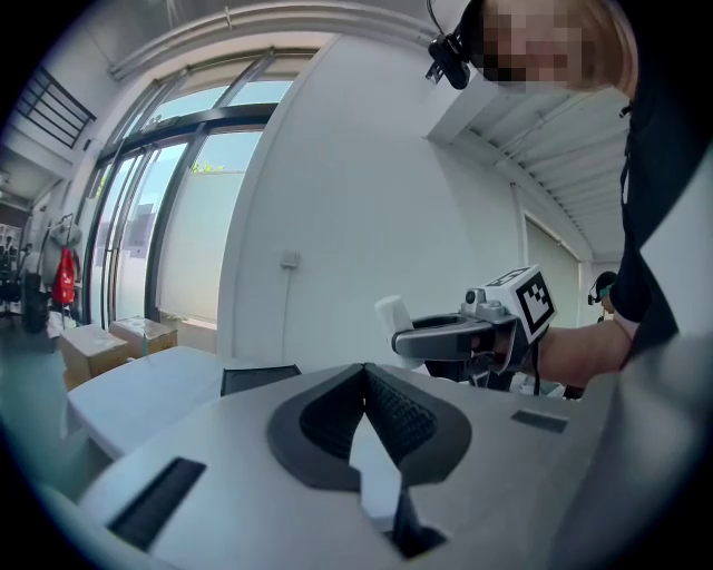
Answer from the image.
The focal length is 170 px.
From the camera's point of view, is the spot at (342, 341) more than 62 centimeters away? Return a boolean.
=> true
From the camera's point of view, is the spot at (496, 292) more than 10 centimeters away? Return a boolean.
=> true
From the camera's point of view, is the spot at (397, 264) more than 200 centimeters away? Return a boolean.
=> false
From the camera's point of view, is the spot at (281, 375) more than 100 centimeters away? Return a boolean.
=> false
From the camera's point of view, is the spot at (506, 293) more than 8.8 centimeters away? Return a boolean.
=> true
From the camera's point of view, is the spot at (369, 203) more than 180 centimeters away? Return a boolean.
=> false
